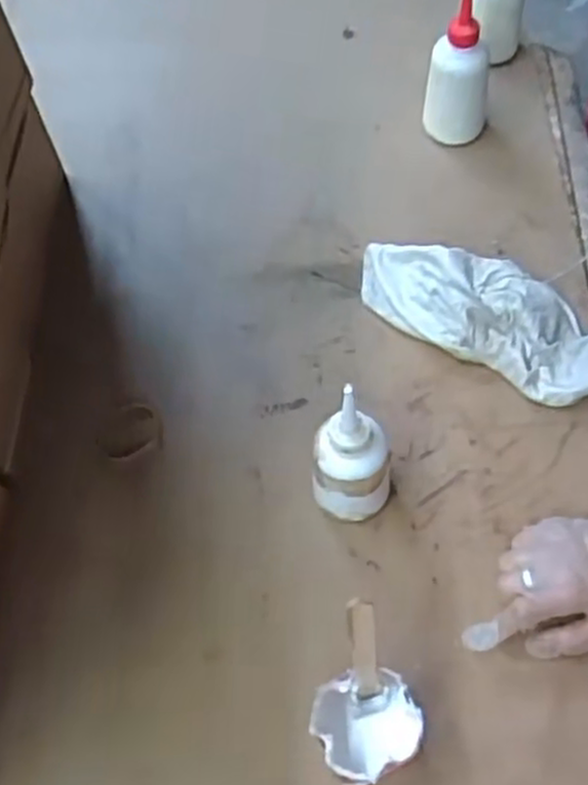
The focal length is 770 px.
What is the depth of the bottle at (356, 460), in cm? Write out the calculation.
Endpoints: (348, 383), (348, 521)
Actual span ≈ 10.3 cm
Span in the image = 521 - 383 = 138 px
Distance = focal length · actual span / span in the image = 770 · 10.3 / 138 = 57.5 cm
